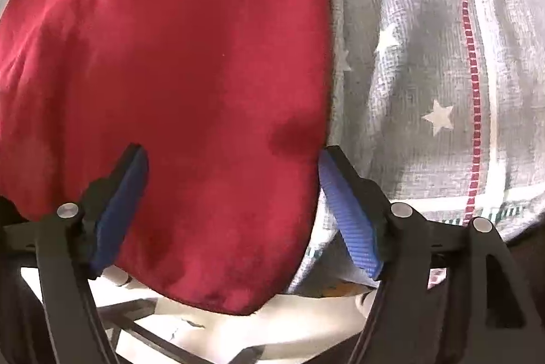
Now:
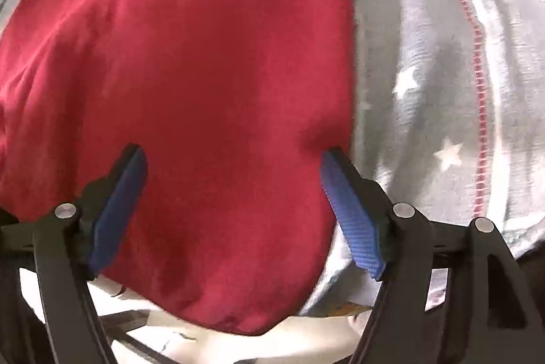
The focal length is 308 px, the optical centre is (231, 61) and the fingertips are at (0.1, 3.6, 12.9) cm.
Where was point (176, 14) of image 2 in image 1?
out of view
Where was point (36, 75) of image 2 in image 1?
[25, 62]
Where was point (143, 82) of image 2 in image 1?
[124, 61]
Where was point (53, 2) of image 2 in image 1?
out of view
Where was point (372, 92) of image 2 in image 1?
[351, 55]
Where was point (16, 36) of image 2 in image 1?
[10, 25]
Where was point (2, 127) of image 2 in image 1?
out of view
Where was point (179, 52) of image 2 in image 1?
[159, 29]
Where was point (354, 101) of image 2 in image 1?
[332, 69]
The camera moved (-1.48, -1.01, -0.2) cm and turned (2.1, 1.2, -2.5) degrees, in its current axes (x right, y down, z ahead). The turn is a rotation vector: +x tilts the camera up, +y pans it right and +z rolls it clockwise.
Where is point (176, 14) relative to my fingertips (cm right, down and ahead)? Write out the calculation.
Match in image 1: out of view, so can't triangulate
Estimated depth ≈ 18.5 cm
Right of the camera = (x - centre x) × depth / focal length = (176 - 231) × 18.5 / 308 = -3.3 cm
Down from the camera = (y - centre y) × depth / focal length = (14 - 61) × 18.5 / 308 = -2.8 cm
From the fingertips = (right, down, depth) - fingertips = (-3.3, -2.8, 18.5) - (0.1, 3.6, 12.9) = (-3.4, -6.4, 5.6) cm
If I closed now, would that point be between the fingertips? no
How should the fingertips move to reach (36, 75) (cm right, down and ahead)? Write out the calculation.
Match in image 1: (25, 62)
Lens distortion: too large to triangulate
Estimated depth ≈ 19.5 cm
Right of the camera ≈ -14.5 cm
Down from the camera ≈ 1.0 cm
From the fingertips = (right, down, depth) - fingertips = (-14.5, 1.0, 19.5) - (0.1, 3.6, 12.9) = (-14.6, -2.6, 6.6) cm
If I closed now, would that point be between the fingertips? no
